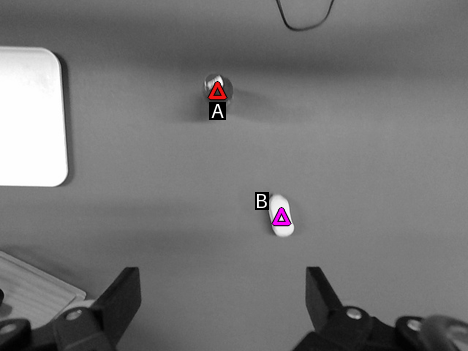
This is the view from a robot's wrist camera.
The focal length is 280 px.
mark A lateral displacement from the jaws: Left by 2 centimetres.
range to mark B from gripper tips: 40 centimetres.
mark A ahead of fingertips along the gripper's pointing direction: 24 centimetres.
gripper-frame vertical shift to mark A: Up by 14 centimetres.
